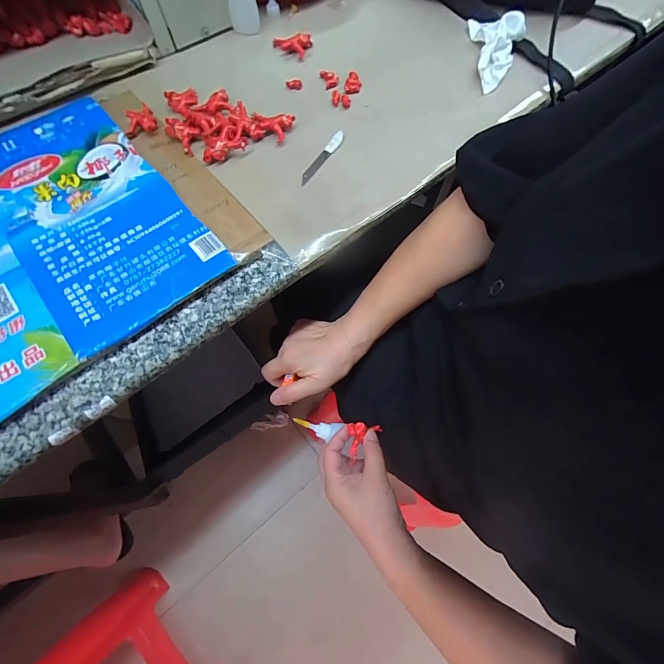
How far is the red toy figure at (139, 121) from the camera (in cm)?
36.2
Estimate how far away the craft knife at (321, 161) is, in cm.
34.7
